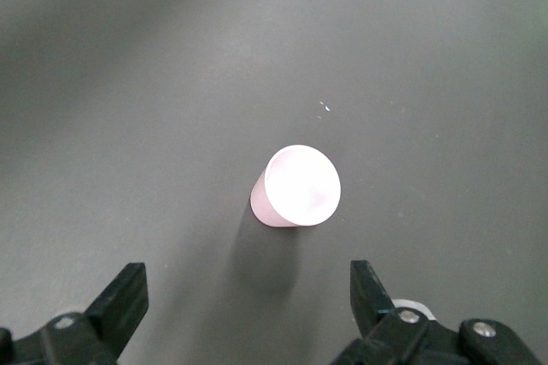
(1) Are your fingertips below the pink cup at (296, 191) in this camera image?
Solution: Yes.
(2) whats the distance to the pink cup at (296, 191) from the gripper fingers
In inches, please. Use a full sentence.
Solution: The gap between the jaw tips and the pink cup at (296, 191) is about 7.3 in.
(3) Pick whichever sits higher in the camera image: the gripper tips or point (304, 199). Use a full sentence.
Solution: Point (304, 199) is higher in the camera image.
